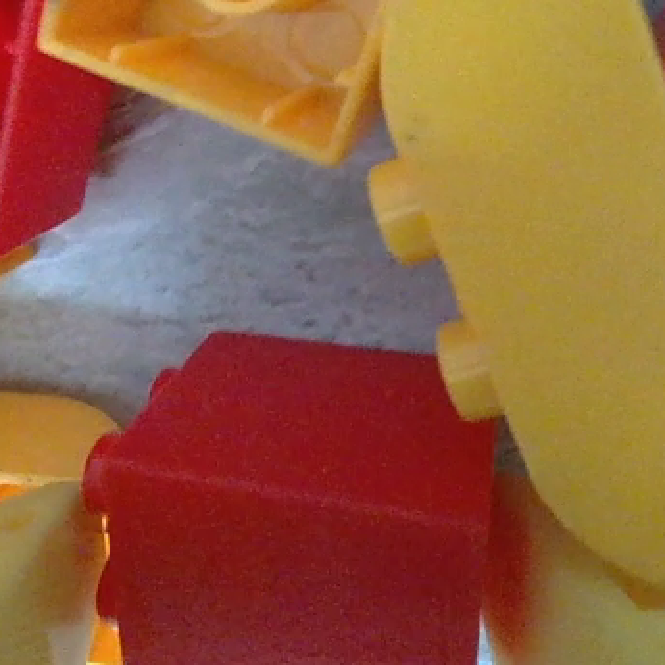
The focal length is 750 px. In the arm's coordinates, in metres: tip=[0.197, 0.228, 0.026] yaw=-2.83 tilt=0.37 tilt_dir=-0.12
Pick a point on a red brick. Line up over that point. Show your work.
Red brick: pixel (279, 481)
Where the gripper would land: (289, 515)
Error right in the image ≈ 0.006 m
Error up in the image ≈ 0.017 m
Image right, in the arm's axes = (cos(yaw), sin(yaw)) = (cos(-2.83), sin(-2.83)) = (-0.952, -0.307)
Image up, in the arm's axes = (-sin(yaw), cos(yaw)) = (0.307, -0.952)
Move = error right * image right + error up * image up = 0.006 * (-0.952, -0.307) + 0.017 * (0.307, -0.952) = (0.000, -0.018) m
Goal = tip + move = (0.197, 0.228) + (0.000, -0.018) = (0.197, 0.210) m
Length of the move = sqrt(0.000^2 + (-0.018)^2) = 0.018 m
Lined up before the move (within 0.02 m)? 0.018 < 0.02, so yes
